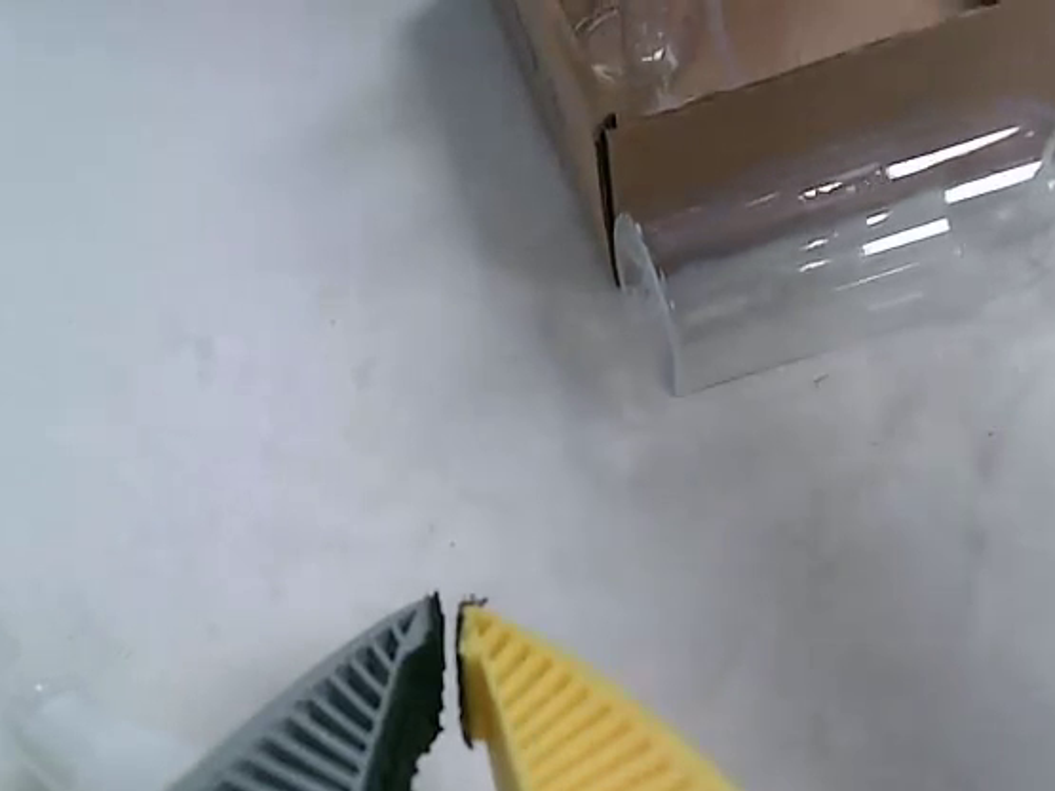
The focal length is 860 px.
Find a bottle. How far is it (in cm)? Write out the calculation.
Position in the image: (896, 229)
Edges: (849, 144), (899, 327)
Apparent span = sqrt((899 - 849)^2 + (327 - 144)^2) = 190 px
Real span: about 4.4 cm
Distance = focal length * real span / apparent span = 860 * 4.4 / 190 = 19.9 cm
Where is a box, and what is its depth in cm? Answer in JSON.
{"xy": [635, 162], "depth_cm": 18.4}
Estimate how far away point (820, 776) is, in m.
0.160
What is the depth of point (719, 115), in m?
0.178
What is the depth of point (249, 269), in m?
0.246
